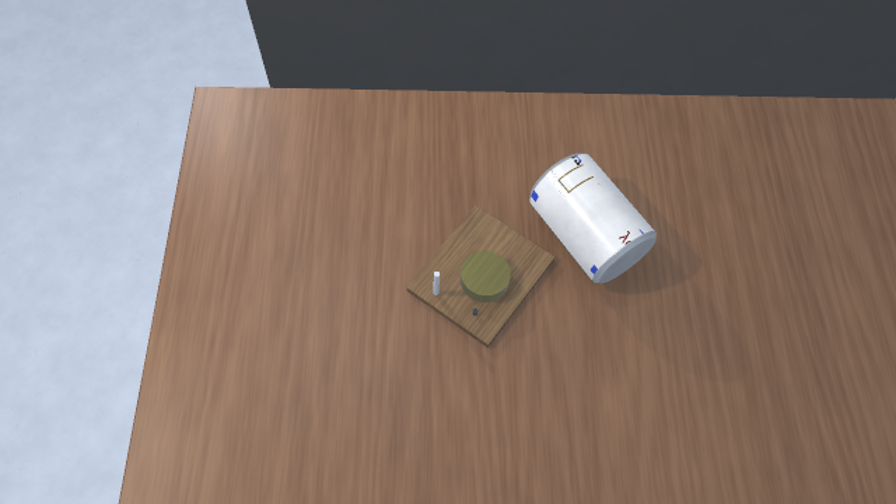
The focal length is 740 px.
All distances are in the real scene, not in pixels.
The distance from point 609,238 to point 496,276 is 0.11 metres.
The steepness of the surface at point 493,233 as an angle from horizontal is 0°.
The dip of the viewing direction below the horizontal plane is 64°.
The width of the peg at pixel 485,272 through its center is 0.05 metres.
